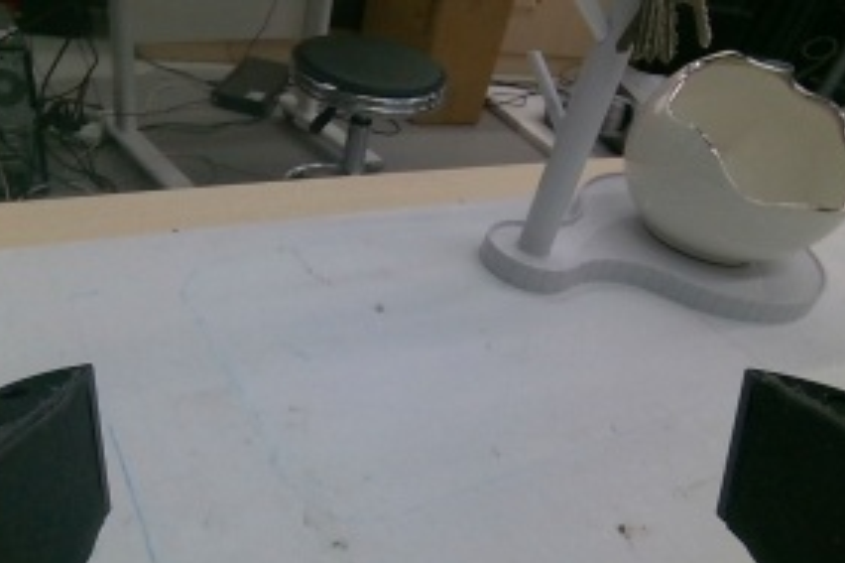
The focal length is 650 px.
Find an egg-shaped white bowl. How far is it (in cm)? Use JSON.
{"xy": [748, 168], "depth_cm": 43.5}
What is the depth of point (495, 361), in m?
0.32
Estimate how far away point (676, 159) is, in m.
0.38
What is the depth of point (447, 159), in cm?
209.5
